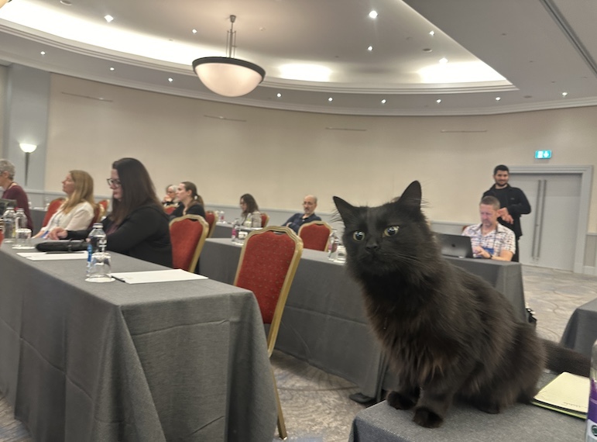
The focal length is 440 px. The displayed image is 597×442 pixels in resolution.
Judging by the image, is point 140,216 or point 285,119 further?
point 285,119

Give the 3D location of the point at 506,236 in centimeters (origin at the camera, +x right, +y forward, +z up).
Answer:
(175, 373, -13)

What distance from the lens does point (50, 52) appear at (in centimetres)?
776

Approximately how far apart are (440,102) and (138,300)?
9175 mm

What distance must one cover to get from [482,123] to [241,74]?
5858 millimetres

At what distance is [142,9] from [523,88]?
6634 millimetres

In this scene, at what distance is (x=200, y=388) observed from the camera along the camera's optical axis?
142 cm

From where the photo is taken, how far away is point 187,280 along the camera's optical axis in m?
1.65

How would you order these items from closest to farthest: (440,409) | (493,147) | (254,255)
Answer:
(440,409), (254,255), (493,147)

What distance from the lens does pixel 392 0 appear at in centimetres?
591

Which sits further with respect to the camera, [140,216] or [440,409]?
[140,216]

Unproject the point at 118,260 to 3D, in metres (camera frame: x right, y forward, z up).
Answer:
(-0.87, 2.15, -0.19)

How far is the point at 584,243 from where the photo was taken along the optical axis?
853 cm

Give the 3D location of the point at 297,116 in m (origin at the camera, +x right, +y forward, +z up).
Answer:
(-0.02, 10.86, 2.55)

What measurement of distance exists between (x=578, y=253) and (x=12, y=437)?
946 centimetres

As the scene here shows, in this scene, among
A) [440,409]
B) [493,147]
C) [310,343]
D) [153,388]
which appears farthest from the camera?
[493,147]

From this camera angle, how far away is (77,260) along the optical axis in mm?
2018

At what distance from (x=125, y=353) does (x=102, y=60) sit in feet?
26.6

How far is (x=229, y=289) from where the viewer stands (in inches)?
61.2

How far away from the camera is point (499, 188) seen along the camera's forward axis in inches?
189

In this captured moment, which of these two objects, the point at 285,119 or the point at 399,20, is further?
the point at 285,119

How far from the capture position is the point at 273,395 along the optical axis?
62.3 inches

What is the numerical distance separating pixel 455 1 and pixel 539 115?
16.8 feet
